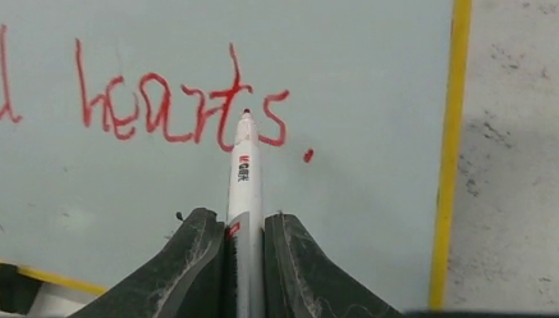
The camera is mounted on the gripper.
| distance from camera to pixel (430, 96) | 21.4 centimetres |
| distance from camera to pixel (27, 73) | 28.9 centimetres |
| estimated 3D distance, pixel (225, 51) to pixel (1, 254) | 22.3 centimetres |
| line length pixel (461, 40) to pixel (427, 114) | 3.1 centimetres |
